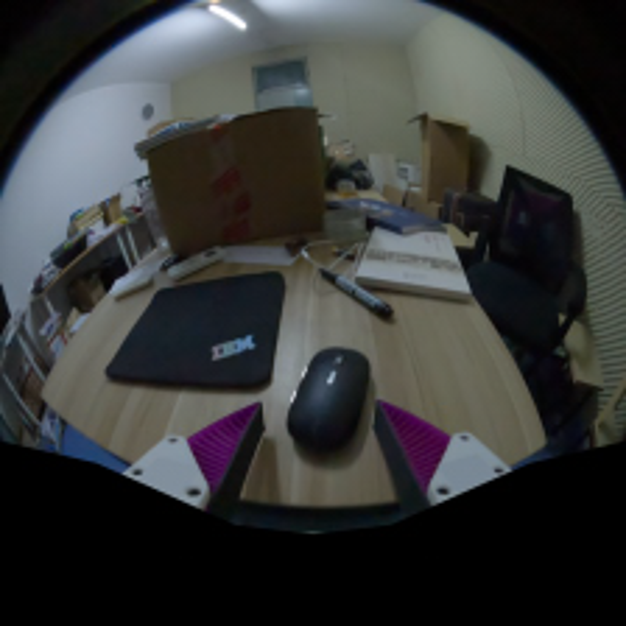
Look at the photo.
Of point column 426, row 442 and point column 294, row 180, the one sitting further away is point column 294, row 180.
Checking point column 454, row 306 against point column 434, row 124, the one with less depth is point column 454, row 306.
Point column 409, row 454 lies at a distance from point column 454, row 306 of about 0.262 meters.
